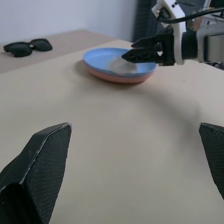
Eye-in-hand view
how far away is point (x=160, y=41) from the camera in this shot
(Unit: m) Around 0.333m.
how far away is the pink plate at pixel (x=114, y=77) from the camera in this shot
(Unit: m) Around 0.412m.
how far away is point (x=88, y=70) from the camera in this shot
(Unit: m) Around 0.442m.
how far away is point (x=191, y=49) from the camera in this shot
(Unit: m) Around 0.310m.
